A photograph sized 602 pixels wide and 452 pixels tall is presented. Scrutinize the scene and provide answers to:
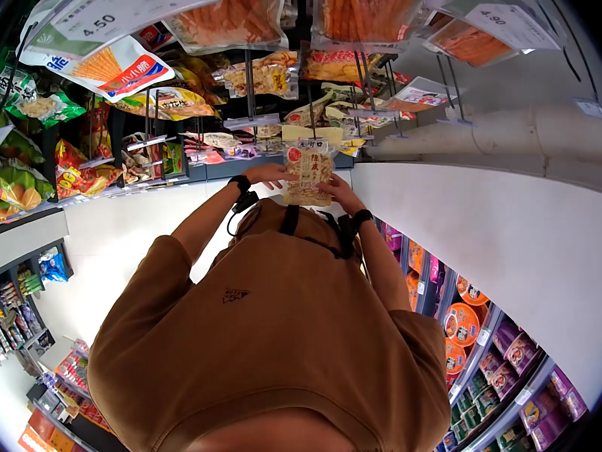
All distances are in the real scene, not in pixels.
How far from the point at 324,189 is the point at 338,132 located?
0.17 meters

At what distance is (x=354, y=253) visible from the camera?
0.56 meters

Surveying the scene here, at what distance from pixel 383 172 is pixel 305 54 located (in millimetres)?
647

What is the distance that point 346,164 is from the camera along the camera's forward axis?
130.3 centimetres

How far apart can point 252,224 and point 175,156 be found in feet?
2.20

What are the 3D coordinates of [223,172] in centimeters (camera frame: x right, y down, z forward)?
(-45.4, -31.5, 129.7)

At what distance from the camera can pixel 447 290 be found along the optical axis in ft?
2.51

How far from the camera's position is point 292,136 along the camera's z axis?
0.65m

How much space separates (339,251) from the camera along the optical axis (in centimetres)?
52.7

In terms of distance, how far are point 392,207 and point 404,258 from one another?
1.370 ft

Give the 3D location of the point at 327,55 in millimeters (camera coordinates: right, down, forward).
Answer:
(62, -345, 381)

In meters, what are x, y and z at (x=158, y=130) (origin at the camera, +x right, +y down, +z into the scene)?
(-0.582, -0.399, 0.771)

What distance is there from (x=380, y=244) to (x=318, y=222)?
158mm

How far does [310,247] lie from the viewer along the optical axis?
439 mm

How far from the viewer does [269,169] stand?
591 millimetres

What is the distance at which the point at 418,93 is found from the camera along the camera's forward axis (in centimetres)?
38.4

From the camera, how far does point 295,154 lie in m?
0.67
